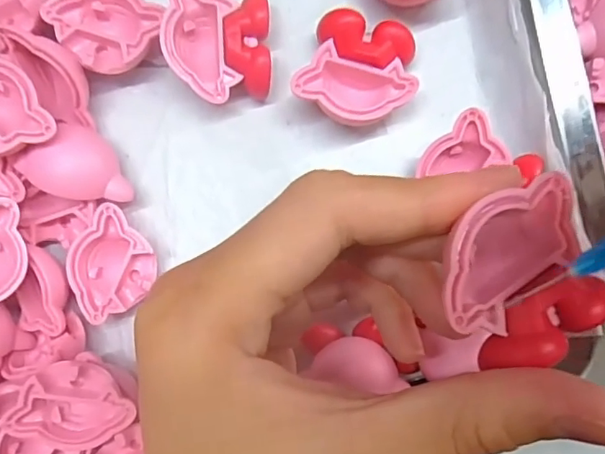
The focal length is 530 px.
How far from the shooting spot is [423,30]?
7.46 inches

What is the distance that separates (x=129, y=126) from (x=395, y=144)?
0.094m

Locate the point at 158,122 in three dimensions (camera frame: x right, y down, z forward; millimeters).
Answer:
(-50, -36, 193)

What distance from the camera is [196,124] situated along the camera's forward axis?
192 mm

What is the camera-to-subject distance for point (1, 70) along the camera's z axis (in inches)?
6.57

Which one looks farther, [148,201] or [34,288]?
[148,201]

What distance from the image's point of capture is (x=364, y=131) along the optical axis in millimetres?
188

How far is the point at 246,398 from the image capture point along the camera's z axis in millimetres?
105

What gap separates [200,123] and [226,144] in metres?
0.012

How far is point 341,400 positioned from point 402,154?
10.1 centimetres

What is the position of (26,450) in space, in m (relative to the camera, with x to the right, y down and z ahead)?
(-0.093, 0.076, 0.174)

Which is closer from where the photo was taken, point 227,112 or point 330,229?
point 330,229

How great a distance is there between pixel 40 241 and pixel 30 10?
0.239 feet

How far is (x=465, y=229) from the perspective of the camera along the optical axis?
0.105 metres

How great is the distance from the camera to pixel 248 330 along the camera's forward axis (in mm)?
106

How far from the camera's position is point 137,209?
0.634 ft

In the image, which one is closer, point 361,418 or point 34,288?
point 361,418

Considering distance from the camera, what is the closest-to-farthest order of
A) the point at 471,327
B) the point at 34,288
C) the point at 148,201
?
the point at 471,327 → the point at 34,288 → the point at 148,201

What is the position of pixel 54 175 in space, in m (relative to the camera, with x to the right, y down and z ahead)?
(-0.078, -0.015, 0.173)

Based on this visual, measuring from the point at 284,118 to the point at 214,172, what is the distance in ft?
0.101

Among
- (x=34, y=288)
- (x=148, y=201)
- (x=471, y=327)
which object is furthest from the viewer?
(x=148, y=201)

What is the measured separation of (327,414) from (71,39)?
14.7 cm

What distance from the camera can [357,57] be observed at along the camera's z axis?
174 mm
